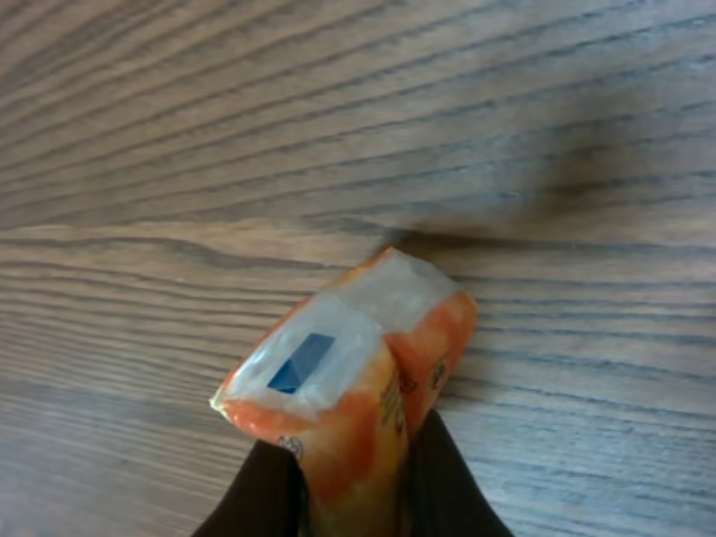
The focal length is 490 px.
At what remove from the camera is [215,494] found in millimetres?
192

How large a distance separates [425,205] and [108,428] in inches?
6.78

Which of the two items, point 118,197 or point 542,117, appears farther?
point 118,197

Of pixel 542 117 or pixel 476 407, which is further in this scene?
pixel 476 407

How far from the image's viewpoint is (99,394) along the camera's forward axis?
7.99 inches

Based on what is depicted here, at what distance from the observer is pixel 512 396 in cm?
13.6

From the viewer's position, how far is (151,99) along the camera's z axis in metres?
0.154

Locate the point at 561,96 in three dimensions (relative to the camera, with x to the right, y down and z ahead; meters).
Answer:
(0.047, -0.040, 0.113)

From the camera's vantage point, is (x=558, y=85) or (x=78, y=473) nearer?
(x=558, y=85)

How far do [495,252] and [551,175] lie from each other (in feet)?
0.076

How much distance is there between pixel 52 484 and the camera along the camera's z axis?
0.235m

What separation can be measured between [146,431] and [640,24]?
0.696 ft

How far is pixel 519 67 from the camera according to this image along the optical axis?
114mm

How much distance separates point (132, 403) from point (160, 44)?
0.139 meters

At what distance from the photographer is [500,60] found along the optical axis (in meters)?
0.115

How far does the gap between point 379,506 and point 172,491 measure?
0.165m

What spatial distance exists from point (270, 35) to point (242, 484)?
118mm

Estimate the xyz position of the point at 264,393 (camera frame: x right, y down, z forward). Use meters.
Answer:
(-0.013, 0.018, 0.068)

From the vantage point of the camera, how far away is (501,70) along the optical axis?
116 millimetres

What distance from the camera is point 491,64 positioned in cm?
11.6

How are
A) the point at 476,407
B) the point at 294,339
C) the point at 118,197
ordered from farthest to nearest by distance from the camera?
1. the point at 118,197
2. the point at 476,407
3. the point at 294,339

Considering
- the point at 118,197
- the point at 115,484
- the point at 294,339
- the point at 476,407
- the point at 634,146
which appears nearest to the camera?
the point at 294,339

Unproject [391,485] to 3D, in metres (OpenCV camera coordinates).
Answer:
(0.005, 0.032, 0.072)
